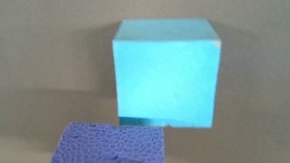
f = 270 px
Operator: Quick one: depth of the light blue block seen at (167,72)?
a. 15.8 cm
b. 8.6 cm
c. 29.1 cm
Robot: a
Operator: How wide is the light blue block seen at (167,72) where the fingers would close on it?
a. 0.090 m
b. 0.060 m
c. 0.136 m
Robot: b
